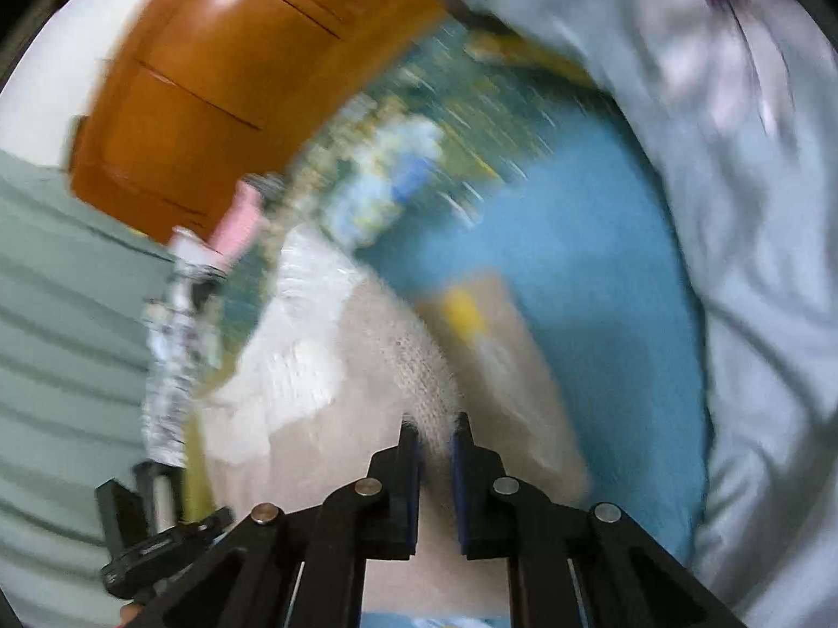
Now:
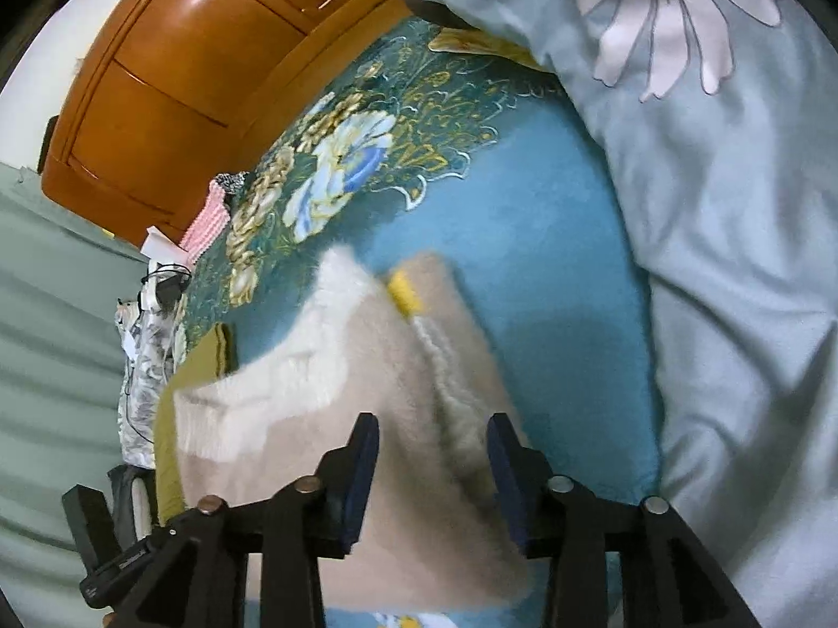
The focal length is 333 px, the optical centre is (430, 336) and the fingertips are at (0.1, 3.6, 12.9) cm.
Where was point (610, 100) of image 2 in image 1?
[670, 127]
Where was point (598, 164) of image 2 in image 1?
[652, 187]
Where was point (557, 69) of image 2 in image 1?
[615, 89]
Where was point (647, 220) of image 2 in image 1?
[705, 251]
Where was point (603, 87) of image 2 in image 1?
[663, 114]
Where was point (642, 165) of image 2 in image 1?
[701, 196]
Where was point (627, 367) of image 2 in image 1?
[680, 391]
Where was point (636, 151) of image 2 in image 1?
[695, 181]
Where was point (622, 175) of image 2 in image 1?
[681, 203]
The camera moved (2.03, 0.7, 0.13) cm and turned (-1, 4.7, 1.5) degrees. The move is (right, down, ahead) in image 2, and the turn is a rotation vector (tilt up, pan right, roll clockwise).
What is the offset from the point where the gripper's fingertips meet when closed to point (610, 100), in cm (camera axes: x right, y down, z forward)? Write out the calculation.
Same point in image 1: (670, 127)
Lens distortion: too large to triangulate
Estimated depth ≈ 12.0 cm
Right of the camera ≈ 9.3 cm
Down from the camera ≈ -12.2 cm
Offset = (right, down, depth) - fingertips = (9.3, -12.2, 12.0) - (0.1, 3.6, 12.9) = (9.2, -15.8, -0.9) cm
Between the fingers? no
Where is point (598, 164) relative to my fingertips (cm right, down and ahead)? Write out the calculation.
Same point in image 1: (652, 187)
Lens distortion: too large to triangulate
Estimated depth ≈ 17.5 cm
Right of the camera ≈ 11.0 cm
Down from the camera ≈ -11.3 cm
Offset = (right, down, depth) - fingertips = (11.0, -11.3, 17.5) - (0.1, 3.6, 12.9) = (10.9, -14.9, 4.6) cm
Between the fingers? no
